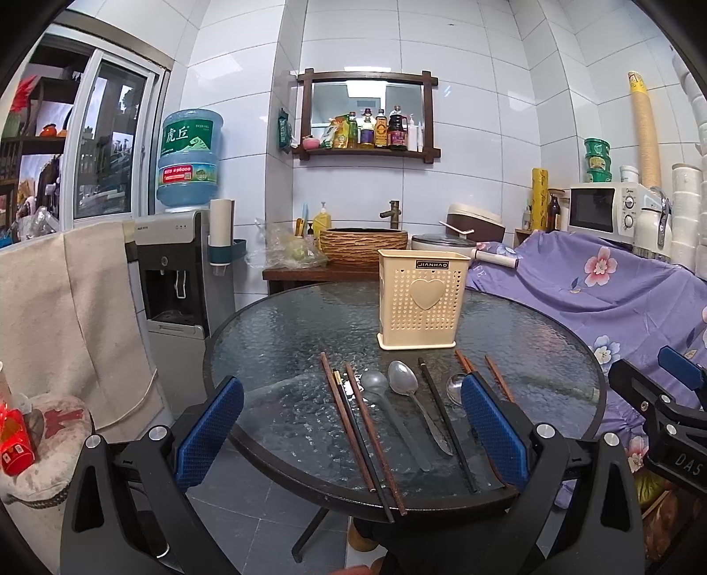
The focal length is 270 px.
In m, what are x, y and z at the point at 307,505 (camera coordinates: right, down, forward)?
(-0.164, 0.744, 0.758)

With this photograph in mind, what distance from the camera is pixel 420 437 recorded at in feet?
0.833

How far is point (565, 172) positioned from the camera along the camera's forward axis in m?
1.011

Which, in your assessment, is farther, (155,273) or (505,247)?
(505,247)

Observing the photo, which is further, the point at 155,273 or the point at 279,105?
the point at 279,105

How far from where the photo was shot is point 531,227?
123.5 cm

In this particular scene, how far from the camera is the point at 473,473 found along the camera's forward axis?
198 mm

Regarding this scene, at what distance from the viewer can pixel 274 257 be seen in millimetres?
1068

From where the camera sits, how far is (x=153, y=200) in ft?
2.915

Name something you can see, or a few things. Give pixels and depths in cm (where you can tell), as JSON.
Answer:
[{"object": "water dispenser", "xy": [177, 266]}, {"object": "sink basin", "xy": [363, 246], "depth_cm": 103.0}, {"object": "beige towel", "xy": [66, 319]}, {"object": "clear spoon", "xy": [389, 412]}, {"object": "black chopstick", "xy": [446, 420], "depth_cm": 27.1}, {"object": "metal spoon", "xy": [403, 377], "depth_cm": 33.5}]

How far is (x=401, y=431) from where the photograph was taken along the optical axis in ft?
0.865

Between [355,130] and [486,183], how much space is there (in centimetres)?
78.1

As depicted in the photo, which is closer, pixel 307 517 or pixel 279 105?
pixel 307 517

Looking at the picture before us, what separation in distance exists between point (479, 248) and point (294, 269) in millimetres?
798

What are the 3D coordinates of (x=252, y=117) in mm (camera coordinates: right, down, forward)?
(-431, -765, 909)

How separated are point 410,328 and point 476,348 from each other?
5.21 inches

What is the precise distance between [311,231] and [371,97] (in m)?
0.855

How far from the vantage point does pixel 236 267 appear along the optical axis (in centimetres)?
110.9
